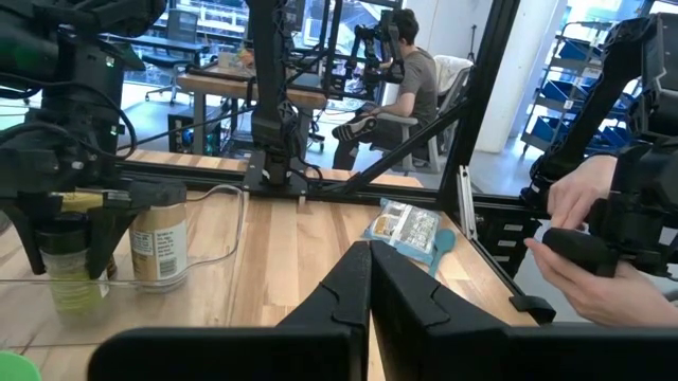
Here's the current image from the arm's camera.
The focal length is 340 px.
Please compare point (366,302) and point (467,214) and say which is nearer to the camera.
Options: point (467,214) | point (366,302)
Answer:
point (366,302)
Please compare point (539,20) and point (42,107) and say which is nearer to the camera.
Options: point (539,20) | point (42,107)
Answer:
point (42,107)
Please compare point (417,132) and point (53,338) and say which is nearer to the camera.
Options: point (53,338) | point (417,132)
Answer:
point (53,338)
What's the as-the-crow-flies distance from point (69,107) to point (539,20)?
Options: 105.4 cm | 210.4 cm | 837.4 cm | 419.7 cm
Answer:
419.7 cm
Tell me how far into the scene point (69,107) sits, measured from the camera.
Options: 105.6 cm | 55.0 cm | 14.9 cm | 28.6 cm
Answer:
28.6 cm
